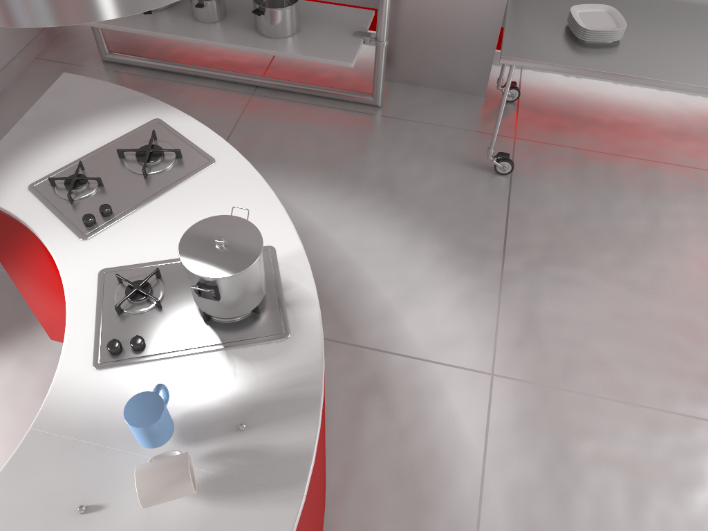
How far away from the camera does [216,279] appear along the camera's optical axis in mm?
1322

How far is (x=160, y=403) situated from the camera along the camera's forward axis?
4.01 feet

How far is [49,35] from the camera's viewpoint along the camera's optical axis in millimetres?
3768

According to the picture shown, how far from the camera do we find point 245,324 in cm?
148

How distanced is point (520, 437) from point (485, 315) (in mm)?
544

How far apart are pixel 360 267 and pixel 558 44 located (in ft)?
4.31

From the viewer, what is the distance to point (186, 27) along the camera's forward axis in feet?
10.5

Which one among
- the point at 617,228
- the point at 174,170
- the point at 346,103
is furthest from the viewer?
the point at 346,103

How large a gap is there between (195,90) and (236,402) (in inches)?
103

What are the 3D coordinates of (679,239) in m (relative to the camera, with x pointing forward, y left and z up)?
(2.91, -1.55, 0.12)

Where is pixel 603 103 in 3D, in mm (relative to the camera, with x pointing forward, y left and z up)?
(3580, -1455, 947)

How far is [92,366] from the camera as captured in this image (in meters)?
1.40

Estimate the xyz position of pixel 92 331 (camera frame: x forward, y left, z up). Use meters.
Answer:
(1.46, 0.62, -0.16)

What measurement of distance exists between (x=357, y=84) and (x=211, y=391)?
104 inches

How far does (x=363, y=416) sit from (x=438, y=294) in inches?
26.1

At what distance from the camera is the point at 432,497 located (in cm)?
211

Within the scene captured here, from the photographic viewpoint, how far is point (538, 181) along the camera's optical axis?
10.3 ft

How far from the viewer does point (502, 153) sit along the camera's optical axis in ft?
10.1

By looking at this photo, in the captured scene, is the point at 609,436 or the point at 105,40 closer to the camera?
the point at 609,436

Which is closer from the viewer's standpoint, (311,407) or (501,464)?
(311,407)

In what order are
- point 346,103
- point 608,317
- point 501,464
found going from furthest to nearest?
1. point 346,103
2. point 608,317
3. point 501,464

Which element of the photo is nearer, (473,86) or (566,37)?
(566,37)

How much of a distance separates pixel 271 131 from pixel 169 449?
2327mm
